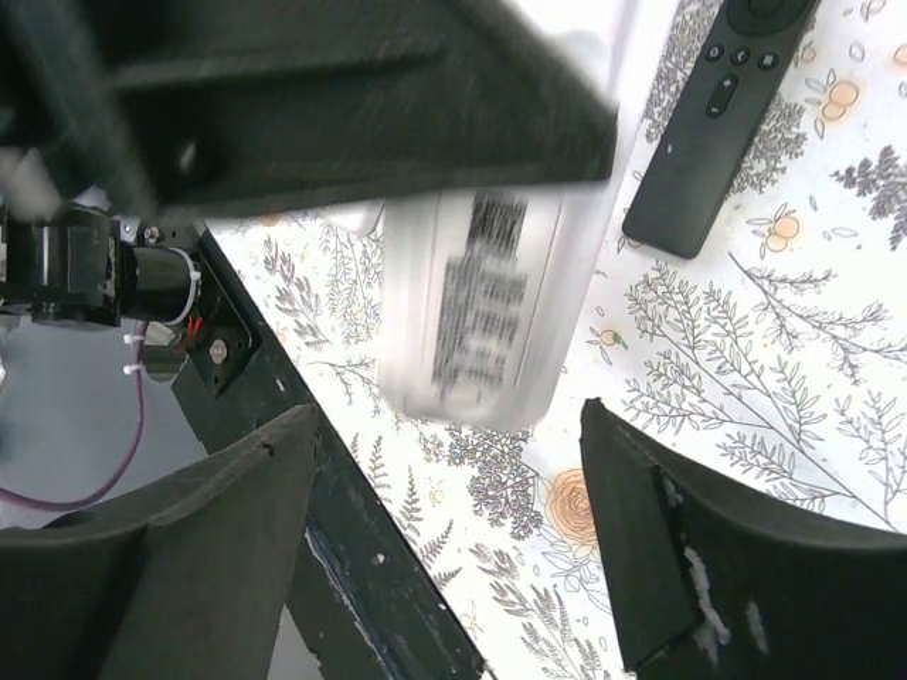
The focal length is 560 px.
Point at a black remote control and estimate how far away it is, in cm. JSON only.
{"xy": [754, 36], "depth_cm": 24.6}
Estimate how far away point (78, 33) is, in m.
0.07
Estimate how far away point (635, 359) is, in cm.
28.0
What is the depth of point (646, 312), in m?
0.28
